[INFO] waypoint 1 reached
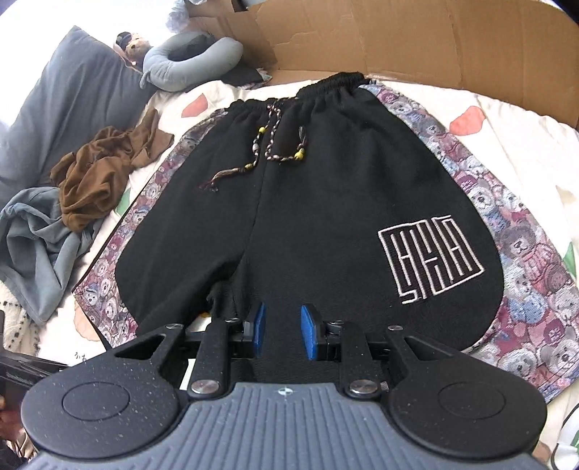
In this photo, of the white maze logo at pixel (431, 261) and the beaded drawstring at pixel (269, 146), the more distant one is the beaded drawstring.
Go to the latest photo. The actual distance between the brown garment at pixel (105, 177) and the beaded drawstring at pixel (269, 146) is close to 0.42 metres.
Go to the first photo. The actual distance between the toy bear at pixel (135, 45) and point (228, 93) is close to 0.45 metres.
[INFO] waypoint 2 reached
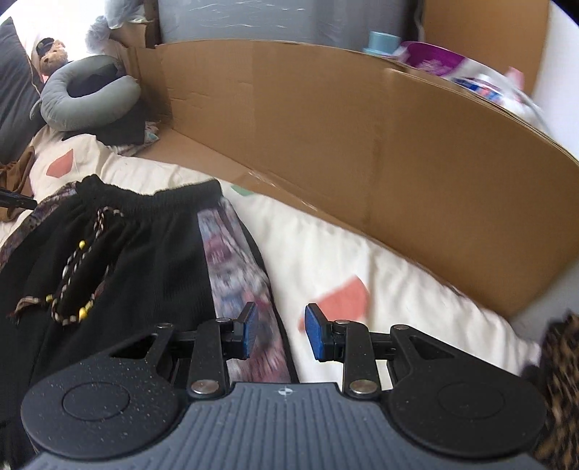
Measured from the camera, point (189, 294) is 0.25 metres away.
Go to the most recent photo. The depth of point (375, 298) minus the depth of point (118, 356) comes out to 0.19 metres.
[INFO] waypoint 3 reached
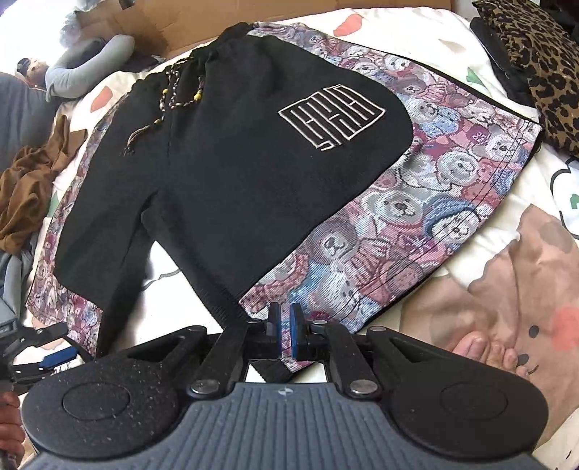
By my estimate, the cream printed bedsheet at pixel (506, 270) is 0.14 metres from the camera.
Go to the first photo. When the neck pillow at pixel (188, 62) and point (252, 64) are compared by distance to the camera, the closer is the neck pillow at pixel (188, 62).
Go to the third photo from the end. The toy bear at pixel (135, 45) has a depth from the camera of 0.58 metres.
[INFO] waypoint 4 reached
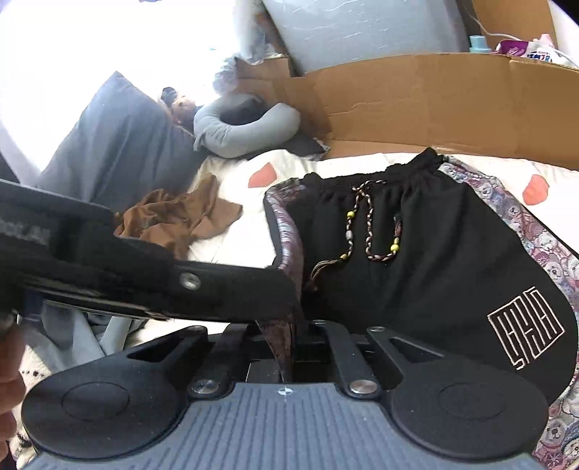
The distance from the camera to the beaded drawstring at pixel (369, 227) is 0.40 metres.
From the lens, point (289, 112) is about 0.69 metres away.
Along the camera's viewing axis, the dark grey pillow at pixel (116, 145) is 0.59 metres out.
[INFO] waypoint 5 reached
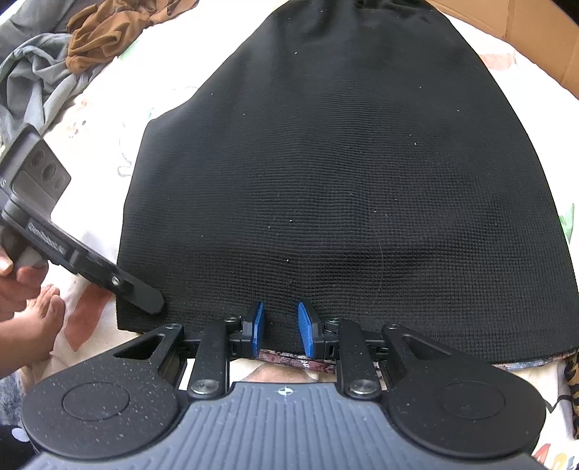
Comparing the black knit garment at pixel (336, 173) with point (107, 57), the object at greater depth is point (107, 57).
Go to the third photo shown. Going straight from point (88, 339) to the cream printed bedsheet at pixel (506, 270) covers 0.44 metres.
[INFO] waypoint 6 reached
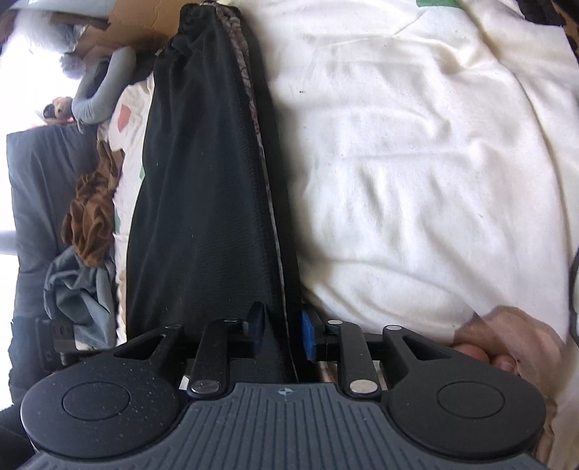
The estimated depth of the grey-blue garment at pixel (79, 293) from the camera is 0.65 metres.
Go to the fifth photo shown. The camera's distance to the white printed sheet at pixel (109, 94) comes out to 0.35 metres.
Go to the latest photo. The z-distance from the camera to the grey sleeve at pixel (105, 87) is 0.54 metres.
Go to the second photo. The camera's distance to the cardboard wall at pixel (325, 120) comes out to 0.28 metres.
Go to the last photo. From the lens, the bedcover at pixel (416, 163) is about 0.11 metres away.
